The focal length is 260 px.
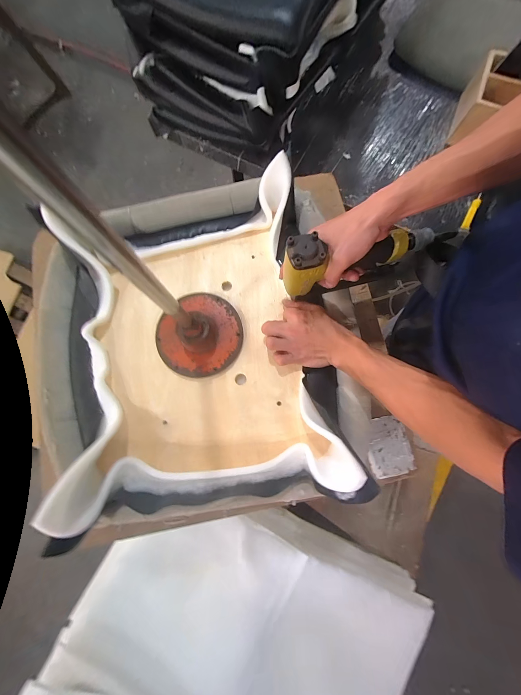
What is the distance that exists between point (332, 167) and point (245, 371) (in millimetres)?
898

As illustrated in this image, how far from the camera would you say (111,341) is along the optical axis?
0.45 metres

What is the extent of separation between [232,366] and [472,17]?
4.852 feet

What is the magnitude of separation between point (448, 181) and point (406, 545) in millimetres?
1419

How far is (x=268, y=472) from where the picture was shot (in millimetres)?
390

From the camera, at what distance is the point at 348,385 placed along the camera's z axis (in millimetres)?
417

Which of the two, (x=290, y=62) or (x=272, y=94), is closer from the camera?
(x=290, y=62)

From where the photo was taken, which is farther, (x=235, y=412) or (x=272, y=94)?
(x=272, y=94)

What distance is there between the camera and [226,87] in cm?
71.1

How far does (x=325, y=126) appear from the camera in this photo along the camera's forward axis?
95.7 cm

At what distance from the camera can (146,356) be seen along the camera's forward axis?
1.451 feet

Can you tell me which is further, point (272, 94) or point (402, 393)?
point (272, 94)

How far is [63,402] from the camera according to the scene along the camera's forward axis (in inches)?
17.02

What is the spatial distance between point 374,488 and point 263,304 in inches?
12.47

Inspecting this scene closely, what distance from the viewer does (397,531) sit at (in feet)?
3.87

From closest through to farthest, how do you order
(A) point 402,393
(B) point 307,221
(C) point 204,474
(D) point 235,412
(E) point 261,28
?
(A) point 402,393 < (C) point 204,474 < (D) point 235,412 < (B) point 307,221 < (E) point 261,28

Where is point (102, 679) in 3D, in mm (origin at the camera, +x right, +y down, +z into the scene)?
(-461, 969, 764)

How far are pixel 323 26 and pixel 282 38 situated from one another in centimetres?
26.7

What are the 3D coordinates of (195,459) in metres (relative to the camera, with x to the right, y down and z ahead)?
(-0.107, 0.184, 0.431)

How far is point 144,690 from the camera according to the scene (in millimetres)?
768

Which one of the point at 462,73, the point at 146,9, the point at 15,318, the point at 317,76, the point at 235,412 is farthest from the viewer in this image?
the point at 15,318

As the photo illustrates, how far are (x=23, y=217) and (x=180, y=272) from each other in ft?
6.11

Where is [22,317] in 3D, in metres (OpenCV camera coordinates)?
(-1.415, -0.176, 1.556)
